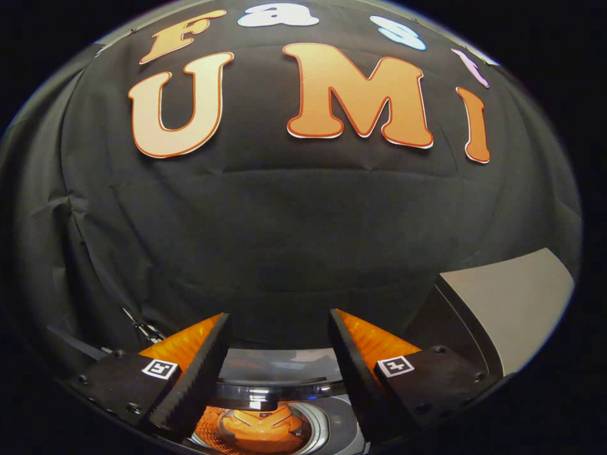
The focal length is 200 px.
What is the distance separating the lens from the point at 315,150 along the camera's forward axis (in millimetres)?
431

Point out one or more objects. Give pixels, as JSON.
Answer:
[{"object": "clothes", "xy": [262, 425]}, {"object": "washing machine", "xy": [322, 425]}, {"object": "pale grey panel", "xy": [512, 303]}, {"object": "clear lid", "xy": [276, 369]}]

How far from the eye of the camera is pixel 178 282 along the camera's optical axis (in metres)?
0.590

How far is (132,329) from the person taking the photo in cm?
51.3

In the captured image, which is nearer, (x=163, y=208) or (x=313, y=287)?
(x=163, y=208)

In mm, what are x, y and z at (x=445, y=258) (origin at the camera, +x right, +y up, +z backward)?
(513, -122, -591)

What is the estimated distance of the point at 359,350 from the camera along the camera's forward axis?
0.087 metres

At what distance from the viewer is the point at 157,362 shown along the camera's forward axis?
5.4cm

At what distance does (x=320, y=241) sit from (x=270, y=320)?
1.346ft

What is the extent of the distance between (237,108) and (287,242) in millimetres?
406

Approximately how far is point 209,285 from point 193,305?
0.164 m

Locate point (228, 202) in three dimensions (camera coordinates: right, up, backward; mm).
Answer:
(-183, 71, -476)

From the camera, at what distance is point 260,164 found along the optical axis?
439 mm

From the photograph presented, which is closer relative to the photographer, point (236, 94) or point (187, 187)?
point (236, 94)

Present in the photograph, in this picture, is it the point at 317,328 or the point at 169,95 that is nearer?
the point at 169,95

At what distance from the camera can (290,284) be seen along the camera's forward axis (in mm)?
593

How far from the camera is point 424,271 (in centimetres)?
60.6

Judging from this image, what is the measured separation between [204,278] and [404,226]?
0.635 metres
